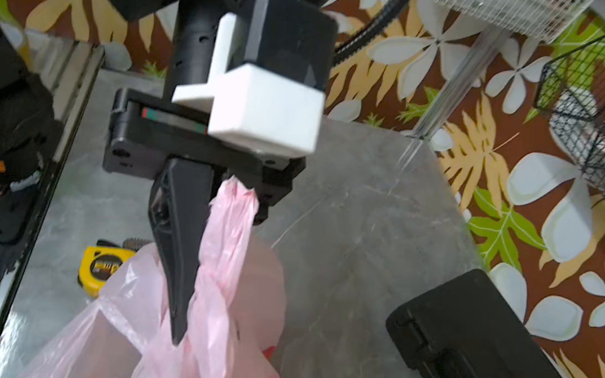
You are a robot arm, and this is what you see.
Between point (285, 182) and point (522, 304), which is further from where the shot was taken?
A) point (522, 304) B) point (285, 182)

A)

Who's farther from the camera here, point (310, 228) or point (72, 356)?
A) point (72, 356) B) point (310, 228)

B)

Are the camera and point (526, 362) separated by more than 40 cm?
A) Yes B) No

A)

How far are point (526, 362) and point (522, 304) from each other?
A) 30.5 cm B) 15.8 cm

B)

